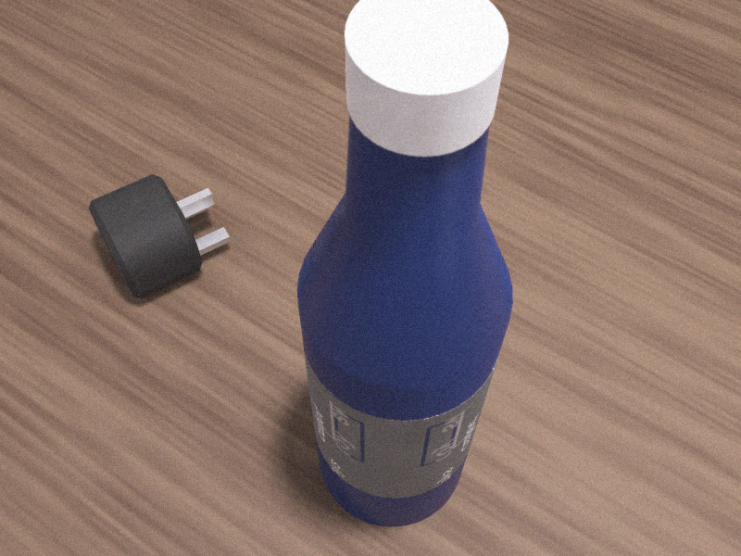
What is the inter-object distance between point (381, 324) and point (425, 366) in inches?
0.70

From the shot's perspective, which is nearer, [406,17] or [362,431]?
[406,17]

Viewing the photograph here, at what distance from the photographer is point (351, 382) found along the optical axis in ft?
0.742

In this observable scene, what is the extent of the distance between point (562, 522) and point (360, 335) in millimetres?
172

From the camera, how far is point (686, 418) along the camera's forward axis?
36.3 cm

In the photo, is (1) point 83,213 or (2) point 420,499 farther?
(1) point 83,213

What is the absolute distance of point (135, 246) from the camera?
1.179 feet

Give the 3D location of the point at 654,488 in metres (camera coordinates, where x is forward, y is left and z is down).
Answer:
(0.347, -0.116, 0.086)

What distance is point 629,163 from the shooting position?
43.4 cm

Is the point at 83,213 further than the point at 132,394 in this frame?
Yes

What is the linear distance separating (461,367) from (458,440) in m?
0.061

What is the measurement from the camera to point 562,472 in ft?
1.150

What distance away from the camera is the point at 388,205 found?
17.8 centimetres

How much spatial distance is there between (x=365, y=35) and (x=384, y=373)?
9.3 centimetres

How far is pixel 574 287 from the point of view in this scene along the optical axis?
396 millimetres

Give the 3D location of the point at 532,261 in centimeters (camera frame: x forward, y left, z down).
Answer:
(40.3, -7.7, -0.8)

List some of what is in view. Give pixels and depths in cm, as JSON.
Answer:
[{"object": "bottle", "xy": [408, 261], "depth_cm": 19.4}]

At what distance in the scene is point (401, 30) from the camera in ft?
0.512
